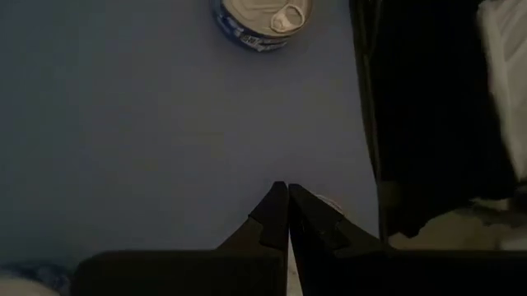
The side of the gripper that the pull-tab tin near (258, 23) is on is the left.
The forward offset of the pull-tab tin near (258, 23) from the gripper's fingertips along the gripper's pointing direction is 13.2cm.
